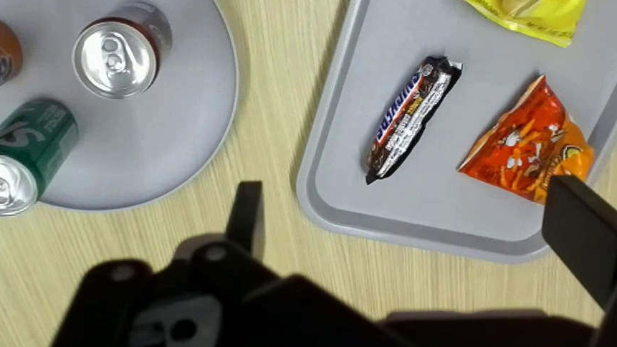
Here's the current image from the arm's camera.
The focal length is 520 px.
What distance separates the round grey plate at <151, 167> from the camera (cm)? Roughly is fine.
50 cm

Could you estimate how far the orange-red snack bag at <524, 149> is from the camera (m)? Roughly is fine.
0.49 m

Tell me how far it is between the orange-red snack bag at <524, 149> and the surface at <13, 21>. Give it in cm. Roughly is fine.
46 cm

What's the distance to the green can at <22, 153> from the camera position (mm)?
380 mm

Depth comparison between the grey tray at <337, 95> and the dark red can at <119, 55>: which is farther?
The grey tray

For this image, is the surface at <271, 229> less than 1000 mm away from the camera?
Yes

